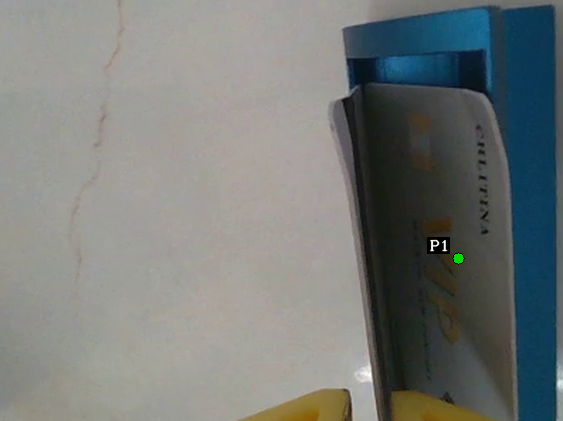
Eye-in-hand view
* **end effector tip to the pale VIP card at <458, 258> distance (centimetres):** 3.1
